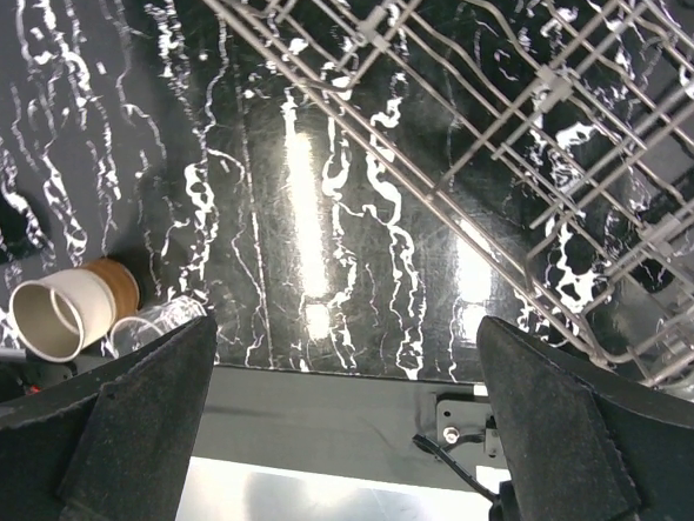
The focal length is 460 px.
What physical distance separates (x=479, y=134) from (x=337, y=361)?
0.780 feet

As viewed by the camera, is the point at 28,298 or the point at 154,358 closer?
the point at 154,358

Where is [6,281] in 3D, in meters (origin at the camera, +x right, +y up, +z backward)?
(-0.386, -0.024, -0.519)

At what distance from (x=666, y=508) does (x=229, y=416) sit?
47.8 cm

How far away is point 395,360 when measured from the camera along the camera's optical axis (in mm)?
420

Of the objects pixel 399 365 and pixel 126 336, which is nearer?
pixel 399 365

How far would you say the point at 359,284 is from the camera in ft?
1.334

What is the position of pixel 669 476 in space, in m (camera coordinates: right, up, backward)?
(0.043, -0.029, -0.060)

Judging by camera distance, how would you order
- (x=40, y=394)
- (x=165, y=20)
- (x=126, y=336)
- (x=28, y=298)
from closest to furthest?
(x=40, y=394), (x=165, y=20), (x=28, y=298), (x=126, y=336)

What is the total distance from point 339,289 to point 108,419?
331 mm

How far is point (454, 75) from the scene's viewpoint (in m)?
0.334

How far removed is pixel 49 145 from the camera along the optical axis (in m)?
0.447

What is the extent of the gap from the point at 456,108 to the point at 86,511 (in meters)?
0.332

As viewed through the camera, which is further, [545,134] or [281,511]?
[281,511]

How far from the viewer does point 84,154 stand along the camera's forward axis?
441 mm

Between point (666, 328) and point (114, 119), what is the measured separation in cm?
47.7

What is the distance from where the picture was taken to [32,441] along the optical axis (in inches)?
2.54

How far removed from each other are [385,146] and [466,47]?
0.091 metres

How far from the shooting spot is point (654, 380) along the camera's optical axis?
10.48 inches

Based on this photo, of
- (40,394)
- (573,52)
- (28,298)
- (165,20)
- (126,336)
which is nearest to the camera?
(40,394)

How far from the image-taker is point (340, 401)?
446mm

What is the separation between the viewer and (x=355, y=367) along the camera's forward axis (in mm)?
433

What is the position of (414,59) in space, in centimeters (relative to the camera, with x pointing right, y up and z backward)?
(5.0, 14.8, -33.9)
